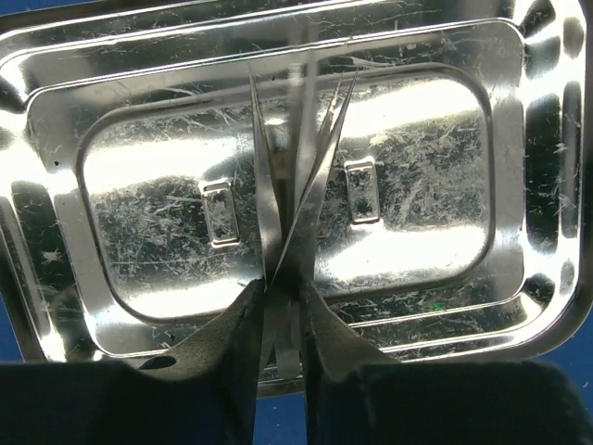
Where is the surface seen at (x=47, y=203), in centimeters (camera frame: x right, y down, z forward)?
(-10.6, -0.9, 14.9)

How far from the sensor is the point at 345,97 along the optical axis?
14.3 cm

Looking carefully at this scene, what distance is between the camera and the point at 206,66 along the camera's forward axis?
0.457 ft

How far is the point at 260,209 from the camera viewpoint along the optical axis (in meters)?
0.14

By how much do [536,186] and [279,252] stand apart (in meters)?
0.11

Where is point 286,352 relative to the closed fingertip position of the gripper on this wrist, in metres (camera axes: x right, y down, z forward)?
(0.001, 0.032, 0.012)

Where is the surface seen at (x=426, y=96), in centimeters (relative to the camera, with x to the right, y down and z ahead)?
(4.9, -5.1, 14.3)

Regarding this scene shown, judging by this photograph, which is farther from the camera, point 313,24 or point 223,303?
point 223,303

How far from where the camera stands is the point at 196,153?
146 millimetres

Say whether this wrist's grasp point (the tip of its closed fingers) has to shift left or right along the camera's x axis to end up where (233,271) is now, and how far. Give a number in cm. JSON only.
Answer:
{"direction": "left", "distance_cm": 2.1}

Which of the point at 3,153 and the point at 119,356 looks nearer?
the point at 3,153

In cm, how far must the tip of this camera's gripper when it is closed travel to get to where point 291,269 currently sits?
0.8

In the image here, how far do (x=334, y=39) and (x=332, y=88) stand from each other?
1.8 cm

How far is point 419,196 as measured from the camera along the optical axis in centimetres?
15.1

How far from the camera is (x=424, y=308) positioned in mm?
161

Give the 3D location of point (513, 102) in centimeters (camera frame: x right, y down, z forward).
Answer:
(8.5, -5.0, 14.4)

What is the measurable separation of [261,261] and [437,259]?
0.251 feet

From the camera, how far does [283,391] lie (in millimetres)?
166

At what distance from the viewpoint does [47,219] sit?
150 millimetres

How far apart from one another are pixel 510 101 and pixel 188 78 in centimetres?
12.9

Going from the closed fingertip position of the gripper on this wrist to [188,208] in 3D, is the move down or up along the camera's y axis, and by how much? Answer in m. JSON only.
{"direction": "up", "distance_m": 0.032}

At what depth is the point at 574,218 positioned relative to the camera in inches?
5.96

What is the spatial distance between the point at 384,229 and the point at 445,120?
0.05 meters
